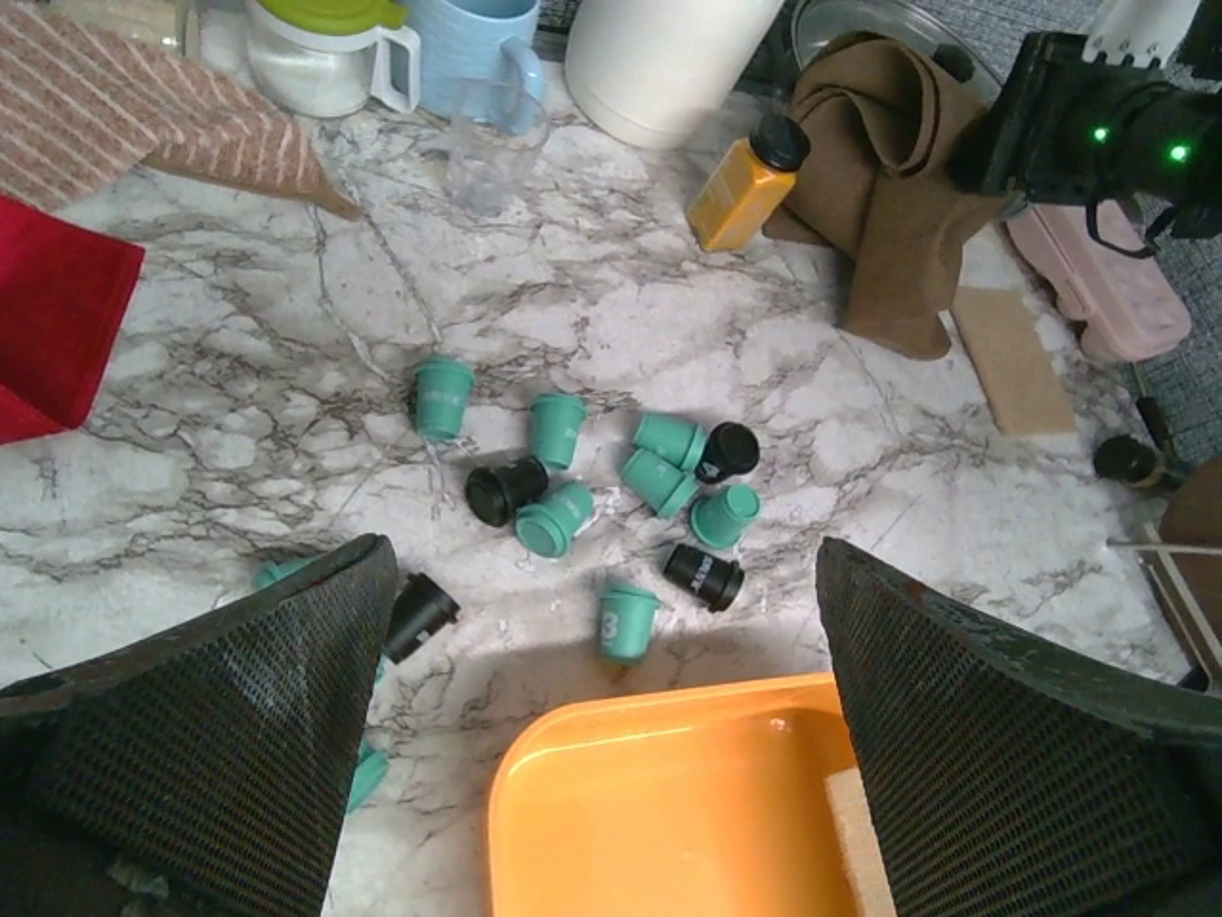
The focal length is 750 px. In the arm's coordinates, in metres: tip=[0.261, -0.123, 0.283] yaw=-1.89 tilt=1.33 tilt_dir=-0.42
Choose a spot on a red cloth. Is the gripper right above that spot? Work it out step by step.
Red cloth: at (65, 276)
Spot straight below the gripper: (398, 708)
Gap right in the image ~ -0.204 m
Gap up in the image ~ 0.215 m
Image right, in the arm's axes = (cos(yaw), sin(yaw)) = (cos(-1.89), sin(-1.89)) = (-0.314, -0.949)
Image up, in the arm's axes = (-sin(yaw), cos(yaw)) = (0.949, -0.314)
Move = gap right * image right + gap up * image up = -0.204 * (-0.314, -0.949) + 0.215 * (0.949, -0.314) = (0.268, 0.126) m
New position = tip + move = (0.261, -0.123) + (0.268, 0.126) = (0.529, 0.003) m
Length of the move = sqrt(0.268**2 + 0.126**2) = 0.296 m
Lined up (within 0.02 m)? 0.296 >= 0.02, so no
